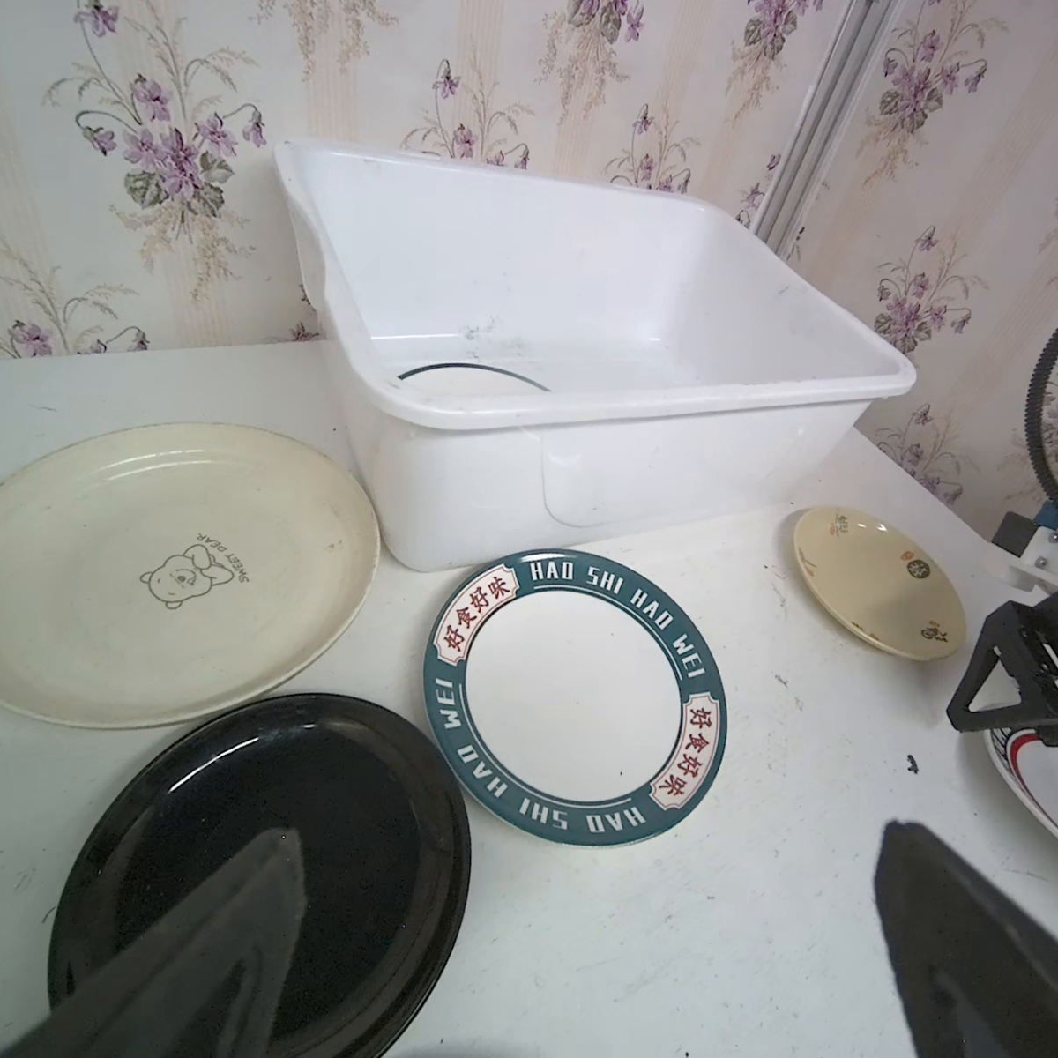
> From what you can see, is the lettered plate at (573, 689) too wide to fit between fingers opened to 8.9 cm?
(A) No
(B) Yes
(B)
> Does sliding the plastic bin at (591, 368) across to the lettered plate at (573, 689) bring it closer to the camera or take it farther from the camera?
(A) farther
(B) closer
(B)
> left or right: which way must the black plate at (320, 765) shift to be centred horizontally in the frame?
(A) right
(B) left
(A)
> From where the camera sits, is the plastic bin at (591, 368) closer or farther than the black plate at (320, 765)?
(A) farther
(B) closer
(A)
